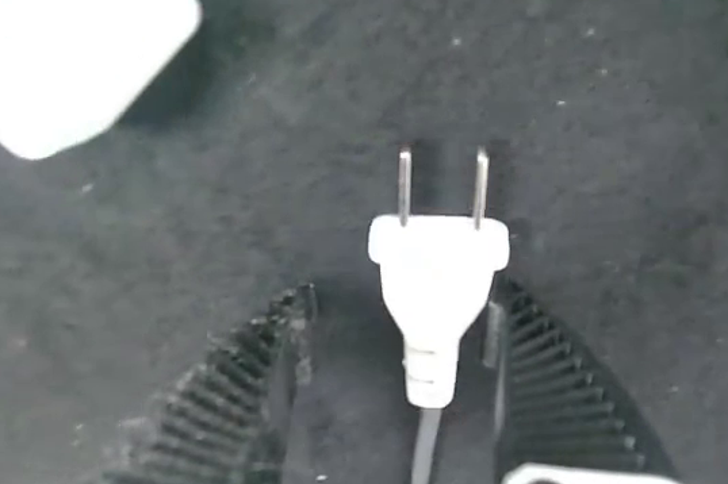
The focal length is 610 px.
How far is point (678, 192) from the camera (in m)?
0.114
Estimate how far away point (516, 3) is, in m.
0.098
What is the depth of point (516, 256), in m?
0.118
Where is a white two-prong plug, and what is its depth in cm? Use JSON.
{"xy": [439, 261], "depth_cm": 11.0}
